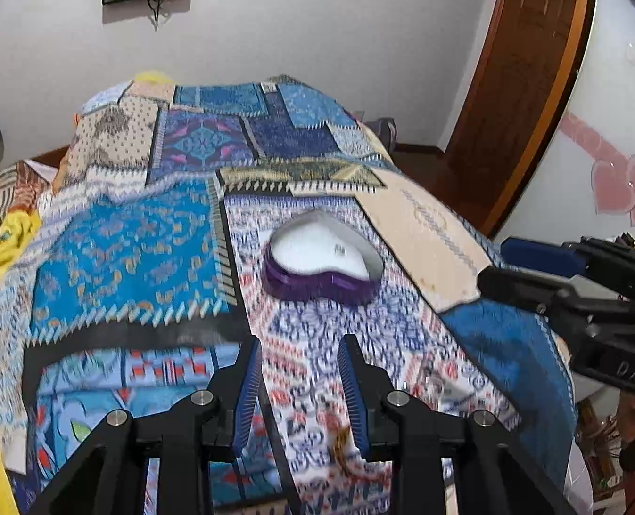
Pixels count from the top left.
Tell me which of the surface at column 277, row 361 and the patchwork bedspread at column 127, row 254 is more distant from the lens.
The patchwork bedspread at column 127, row 254
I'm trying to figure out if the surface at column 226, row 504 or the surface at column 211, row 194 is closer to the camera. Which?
The surface at column 226, row 504
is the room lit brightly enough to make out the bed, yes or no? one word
Yes
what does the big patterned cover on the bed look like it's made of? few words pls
patterned fabric
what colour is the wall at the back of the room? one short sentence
The back wall is light grey.
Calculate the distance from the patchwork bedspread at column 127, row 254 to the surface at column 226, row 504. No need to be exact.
Approx. 23 cm
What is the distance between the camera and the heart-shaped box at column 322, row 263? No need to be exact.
Approx. 23 cm
